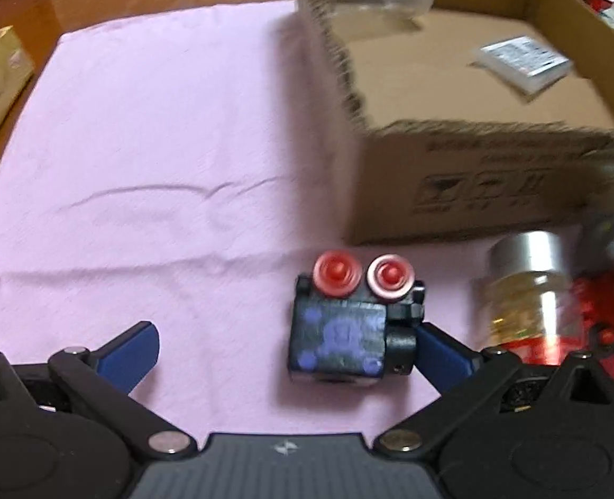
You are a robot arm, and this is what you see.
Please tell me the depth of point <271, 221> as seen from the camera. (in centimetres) About 19.5 centimetres
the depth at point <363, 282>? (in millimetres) About 145 millimetres
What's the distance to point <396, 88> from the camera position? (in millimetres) About 227 millimetres
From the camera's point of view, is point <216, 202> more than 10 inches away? No
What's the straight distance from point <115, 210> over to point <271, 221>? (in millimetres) About 86 millimetres
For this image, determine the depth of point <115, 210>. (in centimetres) About 19.6 centimetres
